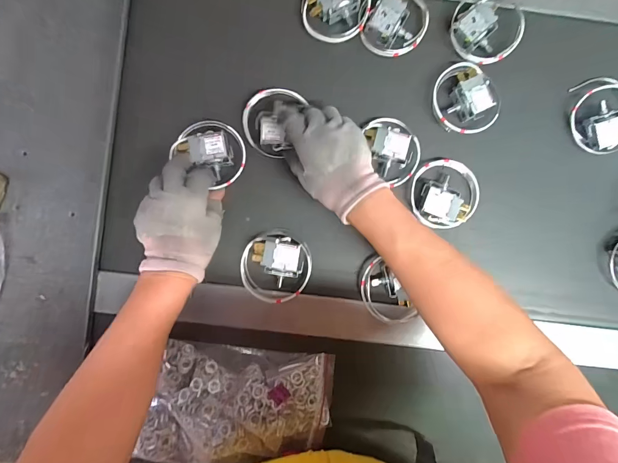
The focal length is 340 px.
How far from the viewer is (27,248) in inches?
16.00

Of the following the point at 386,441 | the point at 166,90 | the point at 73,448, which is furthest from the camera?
the point at 166,90

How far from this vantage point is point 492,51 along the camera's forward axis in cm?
40.2

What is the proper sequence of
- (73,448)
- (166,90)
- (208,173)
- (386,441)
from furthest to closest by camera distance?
(166,90) > (386,441) > (208,173) > (73,448)

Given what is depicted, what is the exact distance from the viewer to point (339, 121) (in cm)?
35.6

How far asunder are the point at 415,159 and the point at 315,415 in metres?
0.32

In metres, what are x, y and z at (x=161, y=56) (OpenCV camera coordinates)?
(-0.206, -0.247, 0.474)

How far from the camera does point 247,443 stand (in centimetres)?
41.3

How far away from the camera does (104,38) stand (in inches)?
15.78

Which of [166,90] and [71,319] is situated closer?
[71,319]

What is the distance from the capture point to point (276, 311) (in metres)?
0.43

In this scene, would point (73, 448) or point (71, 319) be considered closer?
point (73, 448)

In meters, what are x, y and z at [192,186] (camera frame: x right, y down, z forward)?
(-0.121, -0.048, 0.359)

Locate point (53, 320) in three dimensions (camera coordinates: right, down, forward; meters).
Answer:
(-0.296, 0.102, 0.412)

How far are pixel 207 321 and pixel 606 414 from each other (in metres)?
0.38

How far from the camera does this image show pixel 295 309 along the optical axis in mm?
430

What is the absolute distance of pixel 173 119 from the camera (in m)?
0.51

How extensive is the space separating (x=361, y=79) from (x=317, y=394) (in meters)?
0.46

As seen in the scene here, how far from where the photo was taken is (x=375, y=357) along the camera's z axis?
45.1 cm

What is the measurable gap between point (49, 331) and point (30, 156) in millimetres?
205

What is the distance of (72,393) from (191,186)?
0.20 metres

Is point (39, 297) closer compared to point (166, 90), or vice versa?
point (39, 297)

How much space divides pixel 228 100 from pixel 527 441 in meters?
0.55
